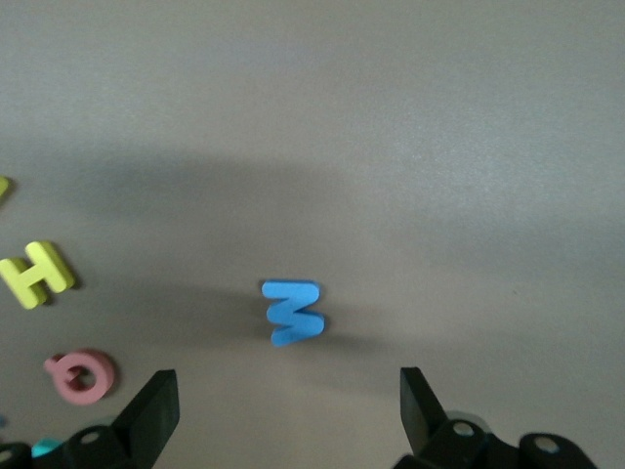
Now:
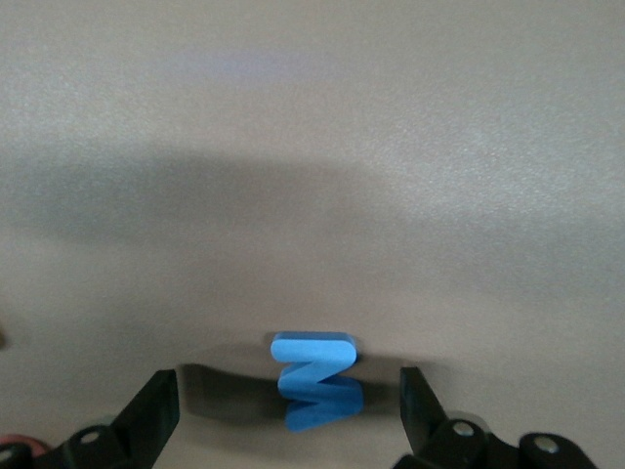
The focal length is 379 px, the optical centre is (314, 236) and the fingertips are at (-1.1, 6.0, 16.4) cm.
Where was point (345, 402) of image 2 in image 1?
[312, 326]
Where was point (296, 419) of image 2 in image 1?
[278, 337]
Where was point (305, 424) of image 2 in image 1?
[283, 341]
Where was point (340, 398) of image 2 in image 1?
[308, 323]
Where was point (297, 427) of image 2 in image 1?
[278, 343]
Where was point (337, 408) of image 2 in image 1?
[306, 330]
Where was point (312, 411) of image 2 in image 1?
[289, 332]
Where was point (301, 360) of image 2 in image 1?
[282, 297]
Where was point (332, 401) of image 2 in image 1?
[303, 325]
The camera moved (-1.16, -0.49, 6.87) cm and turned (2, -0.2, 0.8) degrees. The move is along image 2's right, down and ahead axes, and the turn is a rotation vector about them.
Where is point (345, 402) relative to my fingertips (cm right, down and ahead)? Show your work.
Same point in image 1: (312, 326)
Lens distortion: small
Corrected for the turn = (312, 326) rotated by (-2, 0.2, -0.8) degrees = (315, 340)
Disparity in y = 340 - 402 = -62 px
Pixels from centre = 340 - 236 = 104 px
Depth = (focal length * move down - pixels from centre * move ahead) / disparity = (379 * (-0.49) - 104 * 6.87) / (-62) = (-185.71 - 714.48) / (-62) = -900.19 / (-62) = 14.5 cm
Right of the camera = (x - centre x) * depth / focal length = (345 - 314) * 14.5 / 379 = 1.2 cm
Down from the camera = (y - centre y) * depth / focal length = (402 - 236) * 14.5 / 379 = 6.4 cm
Offset = (right, down, depth) - fingertips = (1.2, 6.4, 14.5) - (-1.1, 6.0, 16.4) = (2.3, 0.4, -1.9) cm
Between the fingers? maybe
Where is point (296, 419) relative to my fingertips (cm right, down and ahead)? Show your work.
Same point in image 1: (278, 337)
Lens distortion: small
Corrected for the turn = (278, 337) rotated by (-2, 0.2, -0.8) degrees = (281, 352)
Disparity in y = 352 - 419 = -67 px
Pixels from centre = 352 - 236 = 116 px
Depth = (focal length * move down - pixels from centre * move ahead) / disparity = (379 * (-0.49) - 116 * 6.87) / (-67) = (-185.71 - 796.92) / (-67) = -982.63 / (-67) = 14.7 cm
Right of the camera = (x - centre x) * depth / focal length = (296 - 314) * 14.7 / 379 = -0.7 cm
Down from the camera = (y - centre y) * depth / focal length = (419 - 236) * 14.7 / 379 = 7.1 cm
Offset = (right, down, depth) - fingertips = (-0.7, 7.1, 14.7) - (-1.1, 6.0, 16.4) = (0.4, 1.1, -1.7) cm
Between the fingers? maybe
